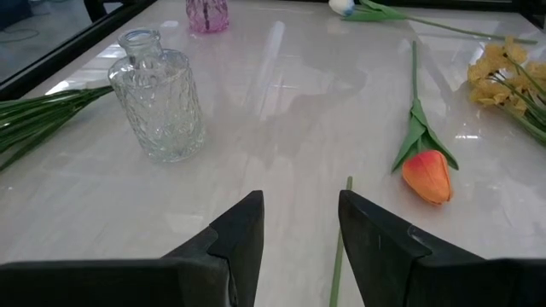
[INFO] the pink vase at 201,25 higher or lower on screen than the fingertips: higher
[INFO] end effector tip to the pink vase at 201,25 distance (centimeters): 43.7
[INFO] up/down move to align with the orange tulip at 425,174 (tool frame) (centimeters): down: 3.1
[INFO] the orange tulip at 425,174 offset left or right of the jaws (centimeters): right: 10.7
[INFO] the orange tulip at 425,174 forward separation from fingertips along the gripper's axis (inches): 4.0
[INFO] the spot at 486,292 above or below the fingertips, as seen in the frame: below
